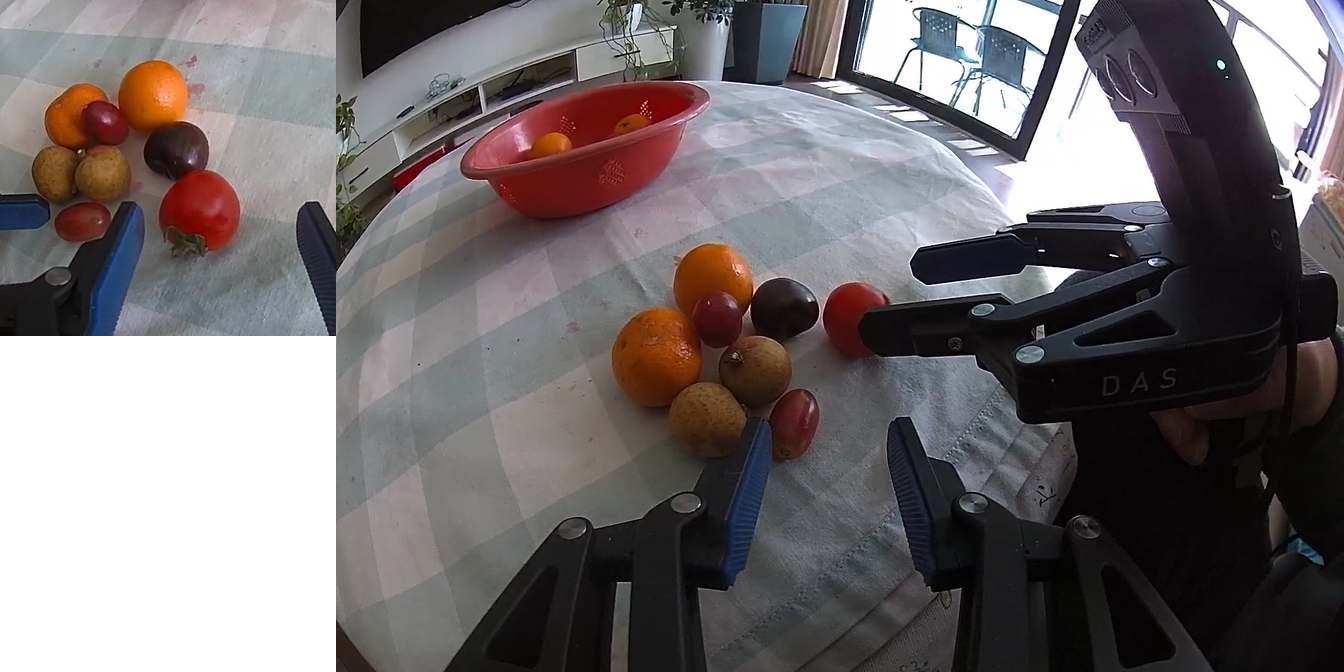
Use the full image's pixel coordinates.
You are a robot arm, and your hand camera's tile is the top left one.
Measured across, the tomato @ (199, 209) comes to 3.2 cm.
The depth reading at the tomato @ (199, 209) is 12.8 cm.
